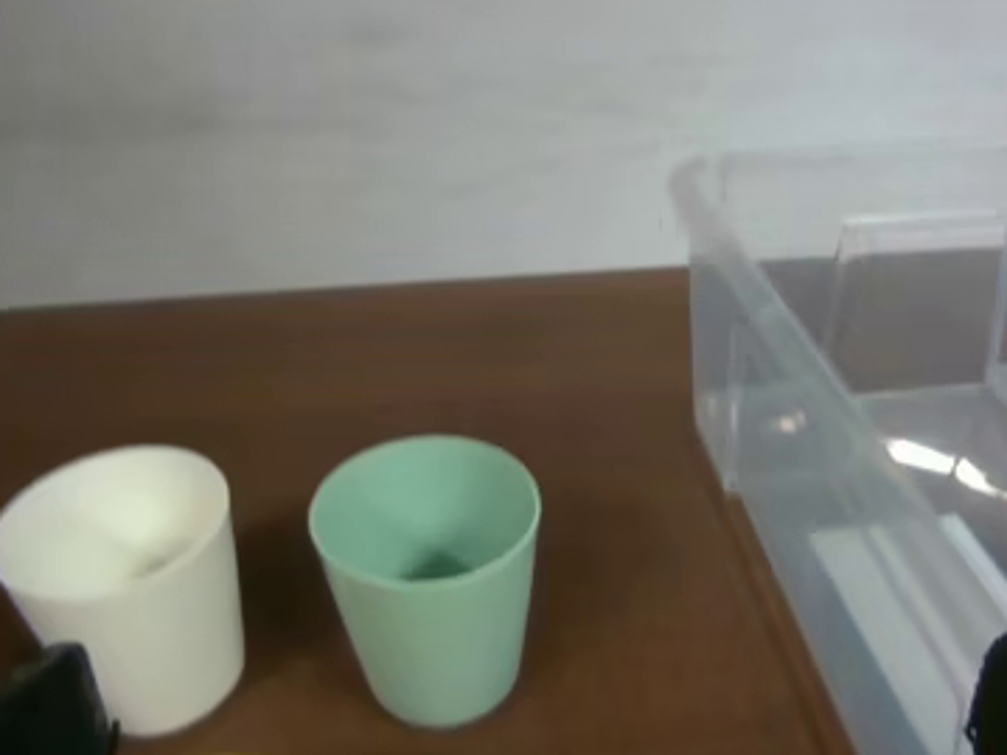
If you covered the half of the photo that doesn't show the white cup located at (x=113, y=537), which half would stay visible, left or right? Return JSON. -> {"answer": "left"}
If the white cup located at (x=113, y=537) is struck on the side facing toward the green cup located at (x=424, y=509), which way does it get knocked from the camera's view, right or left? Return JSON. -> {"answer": "left"}
